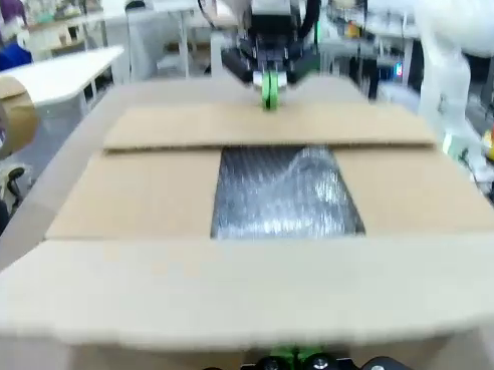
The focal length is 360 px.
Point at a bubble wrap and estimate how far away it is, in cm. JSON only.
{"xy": [289, 188], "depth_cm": 28.9}
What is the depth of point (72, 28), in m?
3.062
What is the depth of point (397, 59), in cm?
274.1
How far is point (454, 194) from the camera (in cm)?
27.7
